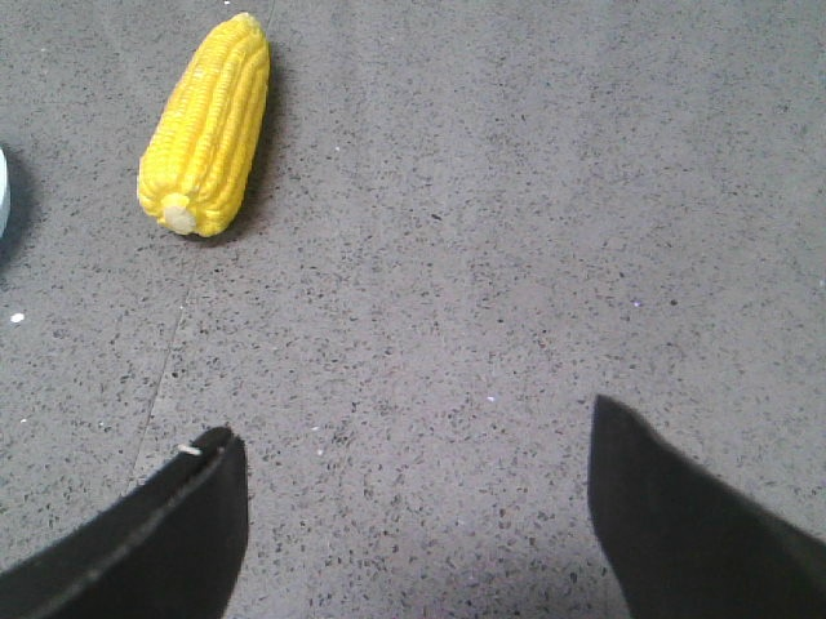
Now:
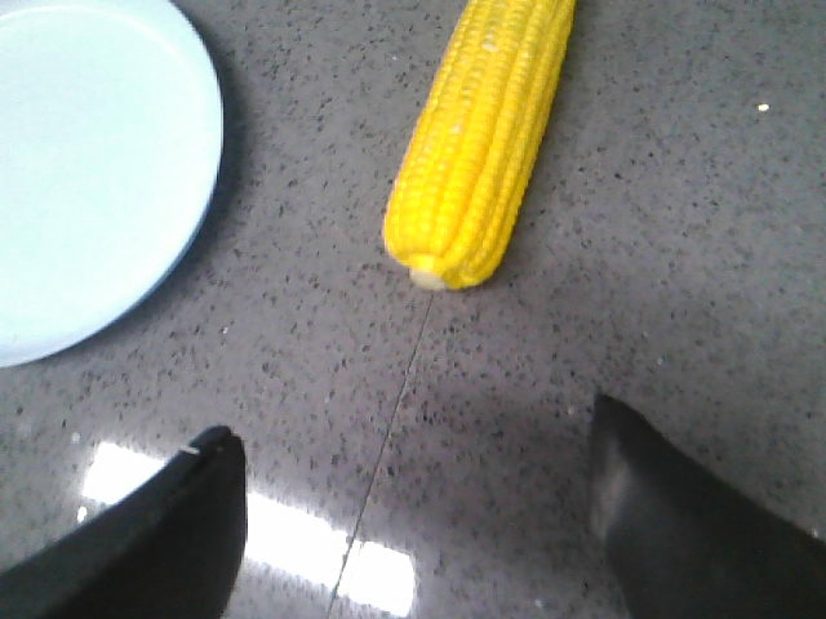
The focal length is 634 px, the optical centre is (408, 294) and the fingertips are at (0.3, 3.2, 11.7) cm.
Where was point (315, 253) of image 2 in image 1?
[96, 250]
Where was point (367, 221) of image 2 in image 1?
[137, 221]
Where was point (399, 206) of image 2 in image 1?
[150, 167]
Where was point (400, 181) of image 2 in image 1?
[149, 153]
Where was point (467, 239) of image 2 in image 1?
[209, 184]
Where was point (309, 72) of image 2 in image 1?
[84, 149]
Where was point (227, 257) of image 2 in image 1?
[19, 270]
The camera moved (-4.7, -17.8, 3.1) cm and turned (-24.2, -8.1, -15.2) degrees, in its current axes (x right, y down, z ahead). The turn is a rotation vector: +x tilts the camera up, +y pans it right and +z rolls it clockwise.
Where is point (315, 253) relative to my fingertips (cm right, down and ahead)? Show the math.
Same point in image 1: (96, 250)
Lens distortion: small
Without the rotation = (96, 250) rotated by (24.2, 8.1, 15.2) degrees = (224, -112)
Shift in y = -112 - 253 = -365 px
Pixels from centre = -112 - 294 = -406 px
Depth = (focal length * move down - pixels from centre * move ahead) / shift = (634 * (-17.8) - (-406) * 3.1) / (-365) = (-11285.2 - (-1258.6)) / (-365) = -10026.6 / (-365) = 27.5 cm
Right of the camera = (x - centre x) * depth / focal length = (315 - 408) * 27.5 / 634 = -4.0 cm
Down from the camera = (y - centre y) * depth / focal length = (253 - 294) * 27.5 / 634 = -1.8 cm
Offset = (right, down, depth) - fingertips = (-4.0, -1.8, 27.5) - (0.3, 3.2, 11.7) = (-4.3, -5.0, 15.8) cm
Between the fingers? no
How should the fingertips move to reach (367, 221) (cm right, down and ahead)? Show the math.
Same point in image 1: (137, 221)
Lens distortion: small
Without the rotation = (137, 221) rotated by (24.2, 8.1, 15.2) degrees = (270, -139)
Shift in y = -139 - 221 = -360 px
Pixels from centre = -139 - 294 = -433 px
Depth = (focal length * move down - pixels from centre * move ahead) / shift = (634 * (-17.8) - (-433) * 3.1) / (-360) = (-11285.2 - (-1342.3)) / (-360) = -9942.9 / (-360) = 27.6 cm
Right of the camera = (x - centre x) * depth / focal length = (367 - 408) * 27.6 / 634 = -1.8 cm
Down from the camera = (y - centre y) * depth / focal length = (221 - 294) * 27.6 / 634 = -3.2 cm
Offset = (right, down, depth) - fingertips = (-1.8, -3.2, 27.6) - (0.3, 3.2, 11.7) = (-2.1, -6.4, 15.9) cm
Between the fingers? no
